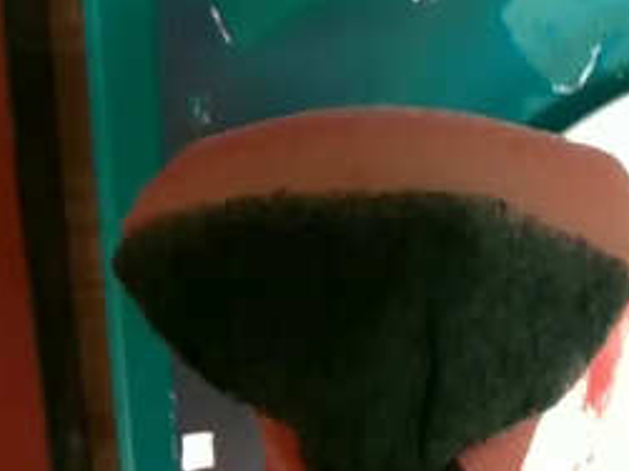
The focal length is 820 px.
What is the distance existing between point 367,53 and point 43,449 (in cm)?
14.8

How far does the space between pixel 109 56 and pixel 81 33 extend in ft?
0.03

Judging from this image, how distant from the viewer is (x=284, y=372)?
0.275ft

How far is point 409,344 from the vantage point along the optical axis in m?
0.08

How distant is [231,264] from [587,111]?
149mm

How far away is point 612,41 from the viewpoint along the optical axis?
199 millimetres

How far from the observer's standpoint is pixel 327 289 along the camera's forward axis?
0.268 ft

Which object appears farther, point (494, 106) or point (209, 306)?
point (494, 106)

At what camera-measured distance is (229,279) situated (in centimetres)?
8.5

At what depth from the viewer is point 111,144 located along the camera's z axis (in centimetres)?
20.7

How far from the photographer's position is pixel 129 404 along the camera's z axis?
0.23 meters

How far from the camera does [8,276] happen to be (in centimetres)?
22.9

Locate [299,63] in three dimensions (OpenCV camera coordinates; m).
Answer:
(-0.003, -0.043, 0.206)

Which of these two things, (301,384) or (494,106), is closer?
(301,384)

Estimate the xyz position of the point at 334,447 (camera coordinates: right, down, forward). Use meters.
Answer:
(0.002, 0.021, 0.082)

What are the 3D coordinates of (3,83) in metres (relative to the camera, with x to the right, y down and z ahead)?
(-0.077, -0.038, 0.210)

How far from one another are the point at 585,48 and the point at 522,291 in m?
0.14

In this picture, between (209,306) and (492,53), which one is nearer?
(209,306)

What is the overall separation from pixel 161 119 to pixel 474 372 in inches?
5.85

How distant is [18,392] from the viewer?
24.1 cm

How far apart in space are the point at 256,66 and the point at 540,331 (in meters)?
0.14
